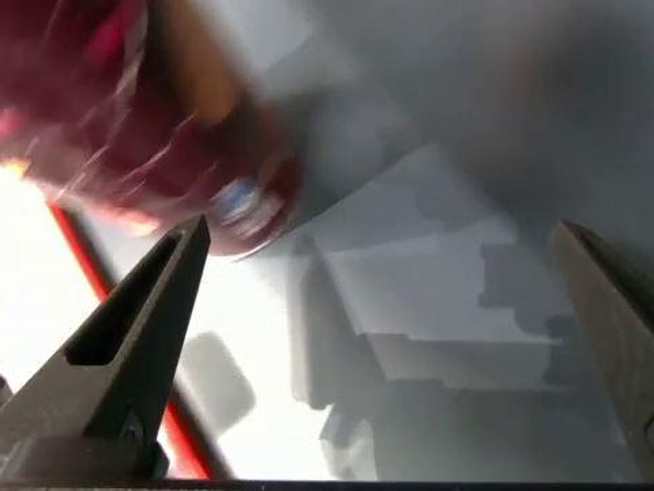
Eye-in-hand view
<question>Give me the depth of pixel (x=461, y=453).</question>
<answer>0.154 meters.</answer>
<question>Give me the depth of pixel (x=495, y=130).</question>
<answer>0.182 meters.</answer>
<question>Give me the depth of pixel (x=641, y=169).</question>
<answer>0.168 meters.</answer>
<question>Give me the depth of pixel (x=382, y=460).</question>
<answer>0.159 meters.</answer>
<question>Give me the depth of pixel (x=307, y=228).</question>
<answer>0.188 meters.</answer>
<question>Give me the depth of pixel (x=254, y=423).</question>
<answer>0.173 meters.</answer>
